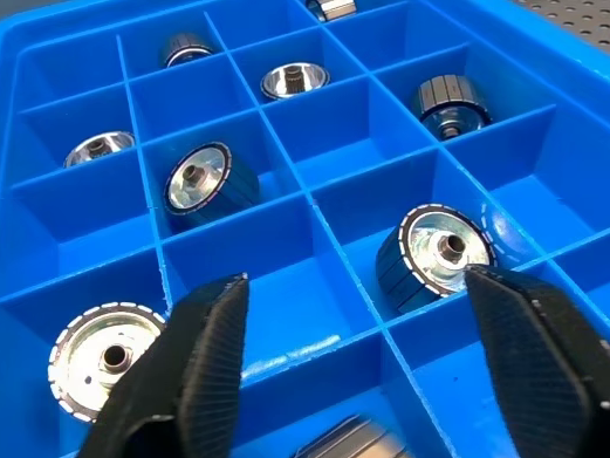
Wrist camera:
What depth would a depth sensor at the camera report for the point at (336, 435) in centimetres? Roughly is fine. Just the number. 13
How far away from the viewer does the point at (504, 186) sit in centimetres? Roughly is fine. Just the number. 21
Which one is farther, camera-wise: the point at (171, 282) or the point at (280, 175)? point at (280, 175)
